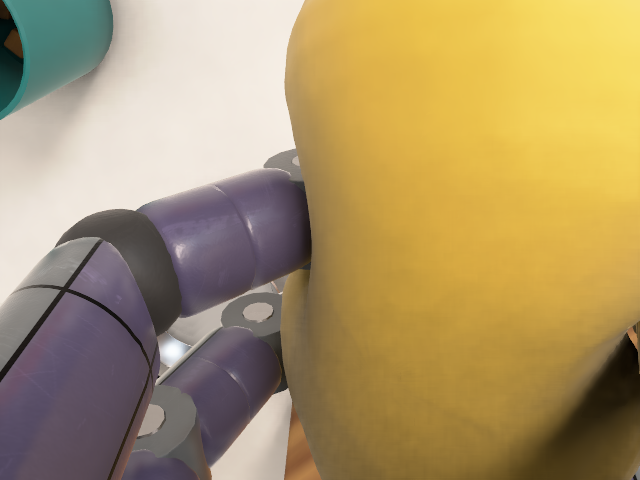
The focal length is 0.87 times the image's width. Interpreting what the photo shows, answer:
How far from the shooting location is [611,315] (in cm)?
6.6

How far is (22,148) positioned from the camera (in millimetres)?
477

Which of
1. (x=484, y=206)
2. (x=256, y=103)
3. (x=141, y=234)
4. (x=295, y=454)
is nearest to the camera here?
(x=484, y=206)

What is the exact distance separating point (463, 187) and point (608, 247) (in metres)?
0.017

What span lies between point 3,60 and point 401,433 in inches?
18.06

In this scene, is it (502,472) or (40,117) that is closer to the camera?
(502,472)

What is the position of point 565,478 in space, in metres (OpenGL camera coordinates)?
(0.033, -0.032, -0.076)

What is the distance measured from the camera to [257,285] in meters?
0.104

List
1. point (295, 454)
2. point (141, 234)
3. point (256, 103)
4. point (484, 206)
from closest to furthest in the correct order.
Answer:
point (484, 206) → point (141, 234) → point (256, 103) → point (295, 454)

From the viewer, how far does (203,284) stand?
9.3 cm

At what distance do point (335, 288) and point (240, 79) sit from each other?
1.284ft

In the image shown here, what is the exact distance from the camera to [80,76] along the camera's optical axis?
1.397ft

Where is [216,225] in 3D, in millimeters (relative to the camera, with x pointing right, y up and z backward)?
(-17, 2, -94)

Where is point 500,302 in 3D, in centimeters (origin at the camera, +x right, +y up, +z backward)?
(2.1, -0.7, -6.5)

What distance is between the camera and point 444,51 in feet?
0.205

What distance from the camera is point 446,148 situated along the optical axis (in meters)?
0.064

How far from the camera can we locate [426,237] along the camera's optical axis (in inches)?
2.64

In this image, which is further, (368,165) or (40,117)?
(40,117)

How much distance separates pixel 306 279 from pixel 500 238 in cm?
6.3

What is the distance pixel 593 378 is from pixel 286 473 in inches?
18.45

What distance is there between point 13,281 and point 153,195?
176mm

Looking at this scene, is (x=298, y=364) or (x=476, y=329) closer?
(x=476, y=329)

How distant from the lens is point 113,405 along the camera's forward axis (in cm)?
6.4
